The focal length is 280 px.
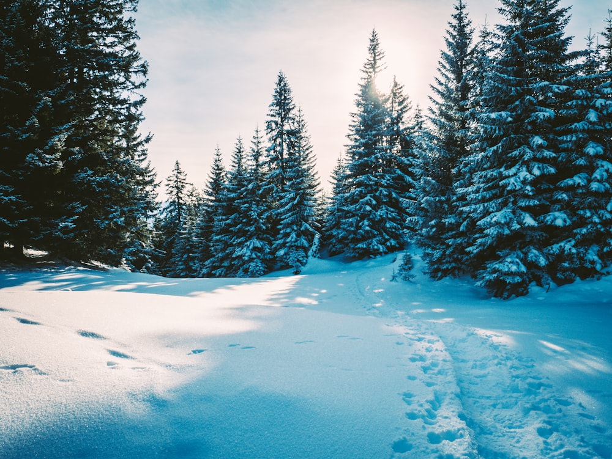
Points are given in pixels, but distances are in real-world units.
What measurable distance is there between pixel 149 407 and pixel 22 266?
464 inches

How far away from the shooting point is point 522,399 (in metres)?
4.00

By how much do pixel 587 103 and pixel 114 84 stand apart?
66.7 ft

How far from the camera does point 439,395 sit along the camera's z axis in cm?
380

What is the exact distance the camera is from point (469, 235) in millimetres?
12000

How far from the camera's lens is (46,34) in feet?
37.4

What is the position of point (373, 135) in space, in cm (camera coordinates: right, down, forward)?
(543, -757, 2212)

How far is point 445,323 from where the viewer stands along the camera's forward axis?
764 cm

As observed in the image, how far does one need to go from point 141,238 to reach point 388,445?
1704 cm

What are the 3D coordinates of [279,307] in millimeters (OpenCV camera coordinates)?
(-715, 2154, 7578)

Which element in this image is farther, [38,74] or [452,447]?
[38,74]

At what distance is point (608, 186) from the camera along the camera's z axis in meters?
9.16

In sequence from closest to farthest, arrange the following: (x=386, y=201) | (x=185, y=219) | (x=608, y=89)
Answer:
(x=608, y=89)
(x=386, y=201)
(x=185, y=219)

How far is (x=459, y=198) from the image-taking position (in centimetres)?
1307

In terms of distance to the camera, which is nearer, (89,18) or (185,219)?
(89,18)

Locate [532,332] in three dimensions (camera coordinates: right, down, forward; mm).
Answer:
(5217, 2380, 6340)

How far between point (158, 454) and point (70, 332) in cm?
288

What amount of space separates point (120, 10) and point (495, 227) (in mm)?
19994

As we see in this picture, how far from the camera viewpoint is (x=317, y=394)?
330 cm

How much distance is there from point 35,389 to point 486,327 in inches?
331

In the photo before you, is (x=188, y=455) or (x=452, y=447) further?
(x=452, y=447)

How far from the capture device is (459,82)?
1427 centimetres

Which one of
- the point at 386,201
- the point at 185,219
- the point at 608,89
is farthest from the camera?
the point at 185,219
